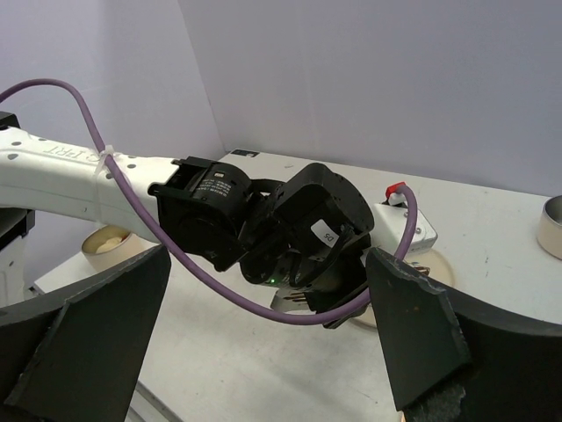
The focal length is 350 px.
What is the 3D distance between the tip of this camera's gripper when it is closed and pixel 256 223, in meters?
0.131

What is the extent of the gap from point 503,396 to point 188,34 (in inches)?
45.19

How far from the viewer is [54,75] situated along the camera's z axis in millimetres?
766

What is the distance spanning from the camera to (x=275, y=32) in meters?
0.854

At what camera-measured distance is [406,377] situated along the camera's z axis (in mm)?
103

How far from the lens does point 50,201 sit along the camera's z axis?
0.964 ft

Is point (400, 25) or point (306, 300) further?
point (400, 25)

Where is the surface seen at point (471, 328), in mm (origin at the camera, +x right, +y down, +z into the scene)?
(39, 23, 69)

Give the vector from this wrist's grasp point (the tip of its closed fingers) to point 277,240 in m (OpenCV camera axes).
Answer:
(0.003, 0.003, 0.131)

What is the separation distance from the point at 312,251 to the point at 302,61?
0.711 m

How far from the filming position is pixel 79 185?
281mm

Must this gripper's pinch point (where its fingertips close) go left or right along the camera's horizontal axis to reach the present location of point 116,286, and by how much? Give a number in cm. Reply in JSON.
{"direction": "left", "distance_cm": 4.3}

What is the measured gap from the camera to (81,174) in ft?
0.911

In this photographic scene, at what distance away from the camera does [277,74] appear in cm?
92.3

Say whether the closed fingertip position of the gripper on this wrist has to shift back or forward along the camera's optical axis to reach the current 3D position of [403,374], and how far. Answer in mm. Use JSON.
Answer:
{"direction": "back", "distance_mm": 44}

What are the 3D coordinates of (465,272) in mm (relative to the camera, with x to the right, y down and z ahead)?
(306, 94, 565)

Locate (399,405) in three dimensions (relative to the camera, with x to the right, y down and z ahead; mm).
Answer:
(38, 61, 110)

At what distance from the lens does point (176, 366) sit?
528mm

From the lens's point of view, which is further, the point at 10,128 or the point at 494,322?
the point at 10,128

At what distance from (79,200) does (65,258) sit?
0.717m

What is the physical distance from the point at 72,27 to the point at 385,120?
2.469 ft

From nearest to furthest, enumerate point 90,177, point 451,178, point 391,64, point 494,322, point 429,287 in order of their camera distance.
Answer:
point 494,322 < point 429,287 < point 90,177 < point 391,64 < point 451,178

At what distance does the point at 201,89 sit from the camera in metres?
1.089

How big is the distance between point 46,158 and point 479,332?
1.067 feet

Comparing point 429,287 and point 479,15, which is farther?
point 479,15

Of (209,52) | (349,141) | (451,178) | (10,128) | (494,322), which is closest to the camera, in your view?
(494,322)

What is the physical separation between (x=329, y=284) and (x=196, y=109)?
91.6cm
